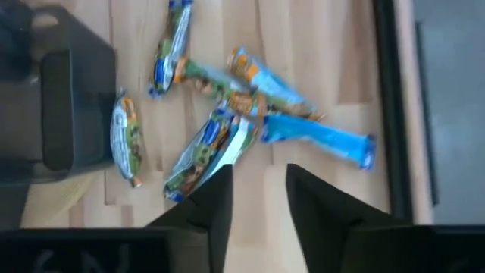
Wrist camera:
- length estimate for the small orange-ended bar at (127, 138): 11.3 centimeters
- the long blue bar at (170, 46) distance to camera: 31.1 centimeters
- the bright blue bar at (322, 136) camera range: 26.8 centimeters
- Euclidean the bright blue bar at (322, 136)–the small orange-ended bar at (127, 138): 23.8 centimeters
